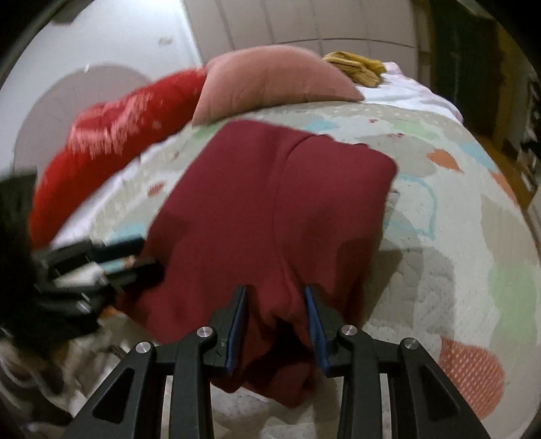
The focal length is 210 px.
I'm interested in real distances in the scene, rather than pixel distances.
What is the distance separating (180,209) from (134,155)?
1.506 ft

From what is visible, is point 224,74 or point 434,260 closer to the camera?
point 434,260

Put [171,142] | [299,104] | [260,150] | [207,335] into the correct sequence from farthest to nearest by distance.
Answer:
[171,142]
[299,104]
[260,150]
[207,335]

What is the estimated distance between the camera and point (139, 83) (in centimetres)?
106.5

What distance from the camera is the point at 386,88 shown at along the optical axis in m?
0.475

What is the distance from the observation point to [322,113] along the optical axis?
36.5 centimetres

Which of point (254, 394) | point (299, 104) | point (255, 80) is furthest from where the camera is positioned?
point (299, 104)

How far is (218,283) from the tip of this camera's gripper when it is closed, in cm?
3.7

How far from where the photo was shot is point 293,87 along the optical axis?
1.269ft

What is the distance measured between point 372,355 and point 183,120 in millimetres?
696

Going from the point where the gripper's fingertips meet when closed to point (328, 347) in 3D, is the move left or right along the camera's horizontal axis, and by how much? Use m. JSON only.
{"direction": "right", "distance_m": 0.021}

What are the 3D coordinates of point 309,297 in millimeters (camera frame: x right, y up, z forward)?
(19, -30, 104)

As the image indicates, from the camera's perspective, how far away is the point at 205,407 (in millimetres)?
44

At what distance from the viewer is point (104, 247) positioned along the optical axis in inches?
5.62

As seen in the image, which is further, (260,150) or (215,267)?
(260,150)

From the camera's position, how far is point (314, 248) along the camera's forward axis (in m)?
0.128

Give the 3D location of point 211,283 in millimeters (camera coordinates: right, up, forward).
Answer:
(-40, -29, 134)

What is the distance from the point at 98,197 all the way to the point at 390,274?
0.629 m

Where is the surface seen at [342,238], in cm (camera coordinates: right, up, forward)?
(4.4, 0.1, 12.4)

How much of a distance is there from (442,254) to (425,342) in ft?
0.265

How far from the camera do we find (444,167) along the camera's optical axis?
19.9 centimetres

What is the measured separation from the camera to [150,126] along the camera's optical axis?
0.455 metres

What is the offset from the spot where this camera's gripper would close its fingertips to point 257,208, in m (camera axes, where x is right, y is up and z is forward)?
(-0.012, 0.059, 0.025)

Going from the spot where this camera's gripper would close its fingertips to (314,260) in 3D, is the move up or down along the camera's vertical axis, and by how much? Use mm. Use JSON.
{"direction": "up", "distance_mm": 24}

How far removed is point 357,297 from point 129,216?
1.149ft

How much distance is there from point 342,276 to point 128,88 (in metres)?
1.877

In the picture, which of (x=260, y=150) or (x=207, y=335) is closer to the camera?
(x=207, y=335)
